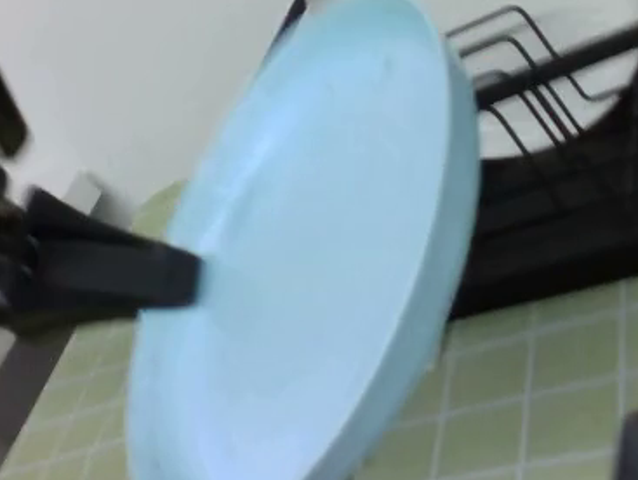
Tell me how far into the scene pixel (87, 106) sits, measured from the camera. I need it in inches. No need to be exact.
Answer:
Approximately 39 inches.
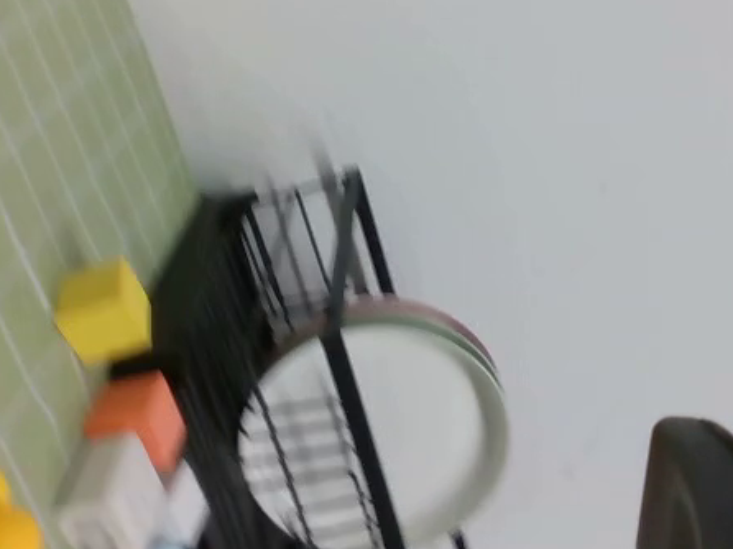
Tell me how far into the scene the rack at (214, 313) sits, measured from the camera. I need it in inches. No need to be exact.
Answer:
Approximately 26 inches.
